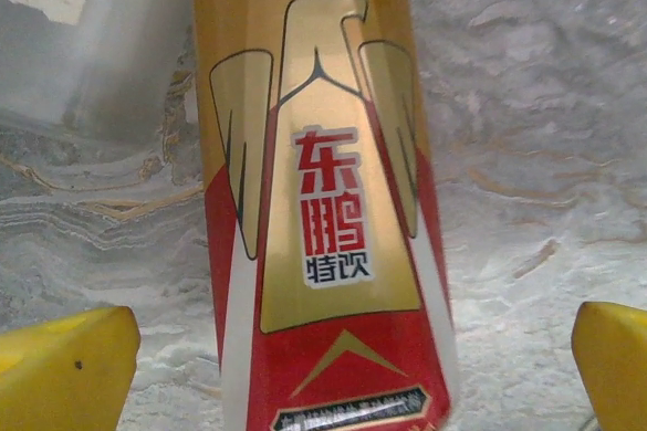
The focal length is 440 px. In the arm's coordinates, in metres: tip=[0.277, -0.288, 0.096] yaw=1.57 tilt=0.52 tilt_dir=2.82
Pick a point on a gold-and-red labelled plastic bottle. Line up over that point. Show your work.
Gold-and-red labelled plastic bottle: at (320, 232)
Spot straight below the gripper: (345, 314)
Gap right in the picture ≈ -0.006 m
Gap up in the picture ≈ 0.020 m
Picture right, in the arm's axes = (cos(yaw), sin(yaw)) = (cos(1.57), sin(1.57)) = (0.001, 1.000)
Picture up, in the arm's axes = (-sin(yaw), cos(yaw)) = (-1.000, 0.001)
Move = gap right × picture right + gap up × picture up = -0.006 × (0.001, 1.000) + 0.020 × (-1.000, 0.001) = (-0.020, -0.006) m
Goal = tip + move = (0.277, -0.288) + (-0.020, -0.006) = (0.257, -0.294) m
Length of the move = √((-0.020)² + (-0.006)²) = 0.021 m
Already lined up (within 0.02 m)? 0.021 ≥ 0.02, so no
